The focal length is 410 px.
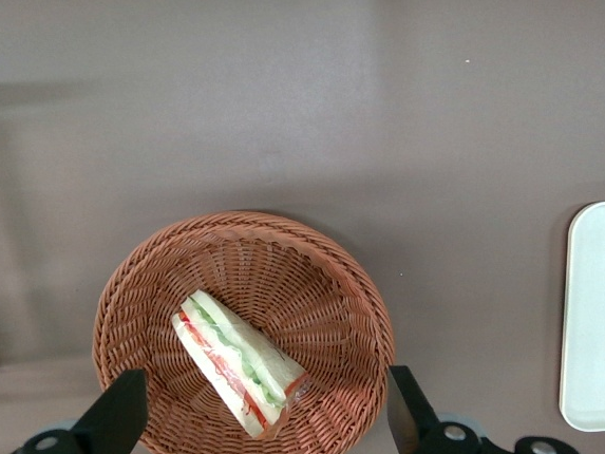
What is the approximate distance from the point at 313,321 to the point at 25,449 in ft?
1.163

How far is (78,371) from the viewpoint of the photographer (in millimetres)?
468

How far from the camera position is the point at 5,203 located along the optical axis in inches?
16.84

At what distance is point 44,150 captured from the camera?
0.416 metres

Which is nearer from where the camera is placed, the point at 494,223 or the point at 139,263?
the point at 139,263

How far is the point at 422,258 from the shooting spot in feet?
1.449

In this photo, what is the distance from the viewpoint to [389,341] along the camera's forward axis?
398mm

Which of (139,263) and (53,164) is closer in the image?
(139,263)

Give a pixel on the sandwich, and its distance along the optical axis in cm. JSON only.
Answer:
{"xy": [235, 363], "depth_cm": 36.3}

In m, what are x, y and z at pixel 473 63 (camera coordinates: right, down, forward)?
(0.168, -0.160, 0.401)

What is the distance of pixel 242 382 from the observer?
35.4cm

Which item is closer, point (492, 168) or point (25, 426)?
point (492, 168)

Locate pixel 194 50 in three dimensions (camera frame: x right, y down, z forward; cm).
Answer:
(-10.6, -17.4, 39.8)

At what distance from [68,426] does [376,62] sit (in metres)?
0.538

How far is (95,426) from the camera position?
4.36 inches

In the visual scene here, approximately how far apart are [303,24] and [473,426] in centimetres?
48.2

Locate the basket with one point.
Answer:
[322, 270]

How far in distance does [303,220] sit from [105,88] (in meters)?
0.241

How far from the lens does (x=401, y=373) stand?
0.448 feet
